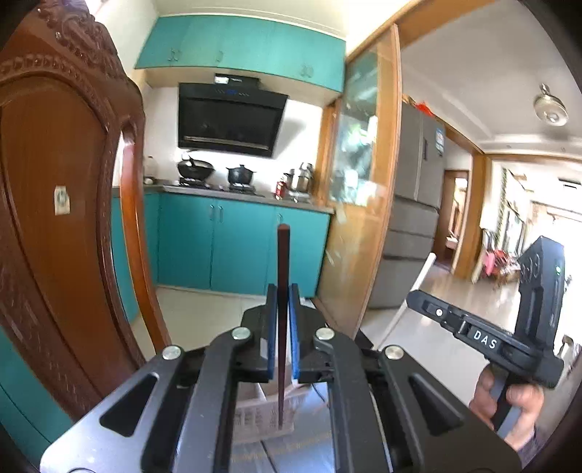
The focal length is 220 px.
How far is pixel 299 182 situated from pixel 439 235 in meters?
3.398

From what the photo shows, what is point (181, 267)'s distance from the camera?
1.528 metres

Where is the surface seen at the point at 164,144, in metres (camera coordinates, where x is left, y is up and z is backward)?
(1.082, 0.829, -1.750)

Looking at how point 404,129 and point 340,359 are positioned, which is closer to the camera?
point 340,359

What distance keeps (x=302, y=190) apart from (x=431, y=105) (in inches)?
86.20

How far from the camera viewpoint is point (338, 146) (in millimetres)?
1707

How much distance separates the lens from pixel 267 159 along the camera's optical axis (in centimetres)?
198.1

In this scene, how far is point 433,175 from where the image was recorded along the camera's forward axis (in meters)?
1.577

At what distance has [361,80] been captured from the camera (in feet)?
4.252

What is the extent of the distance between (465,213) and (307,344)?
4.453 metres

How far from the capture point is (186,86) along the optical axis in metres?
1.348

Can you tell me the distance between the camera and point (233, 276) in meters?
1.621

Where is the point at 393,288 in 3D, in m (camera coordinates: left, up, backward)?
(-0.973, -0.472, -1.718)

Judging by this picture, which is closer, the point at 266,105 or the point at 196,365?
the point at 196,365

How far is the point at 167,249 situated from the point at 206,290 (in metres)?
0.434

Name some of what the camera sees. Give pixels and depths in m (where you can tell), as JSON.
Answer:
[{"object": "white slotted basket", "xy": [255, 418], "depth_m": 0.252}, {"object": "dark brown chopstick", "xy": [283, 262]}]

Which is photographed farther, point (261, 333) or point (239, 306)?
point (239, 306)

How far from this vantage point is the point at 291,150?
2.013m
